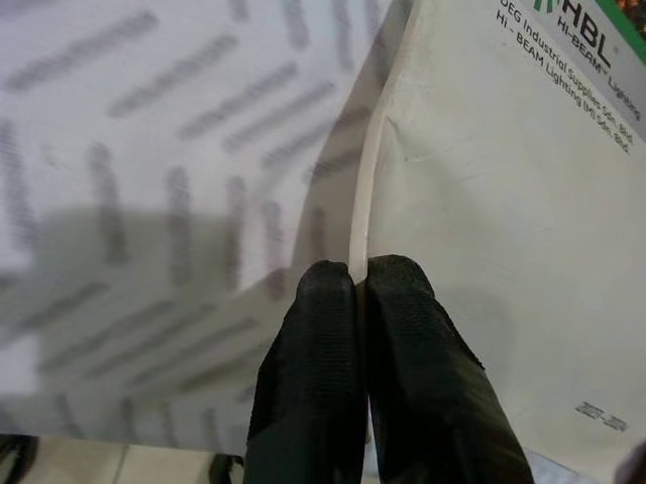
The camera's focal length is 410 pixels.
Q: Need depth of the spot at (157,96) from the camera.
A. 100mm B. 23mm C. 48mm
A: A
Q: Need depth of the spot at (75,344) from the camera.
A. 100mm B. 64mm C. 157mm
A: A
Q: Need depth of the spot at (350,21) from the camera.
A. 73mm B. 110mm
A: B
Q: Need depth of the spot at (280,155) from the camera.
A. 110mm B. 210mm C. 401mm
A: A
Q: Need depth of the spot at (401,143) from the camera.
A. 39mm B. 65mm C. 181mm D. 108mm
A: D
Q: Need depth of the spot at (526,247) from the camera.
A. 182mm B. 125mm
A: B
